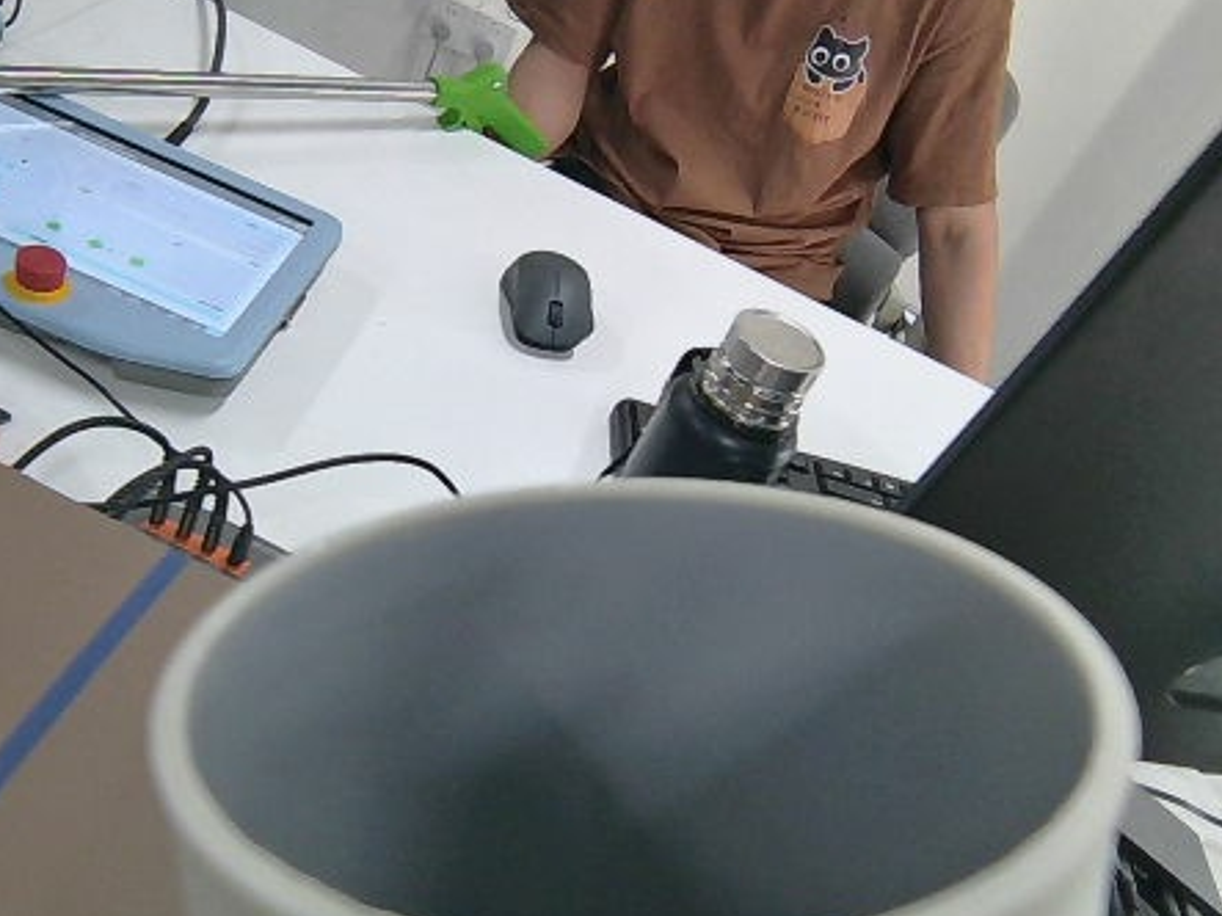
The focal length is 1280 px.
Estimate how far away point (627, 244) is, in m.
1.106
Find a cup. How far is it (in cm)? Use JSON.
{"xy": [638, 793], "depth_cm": 15.5}
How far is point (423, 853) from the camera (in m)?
0.148
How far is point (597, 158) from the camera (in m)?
1.501
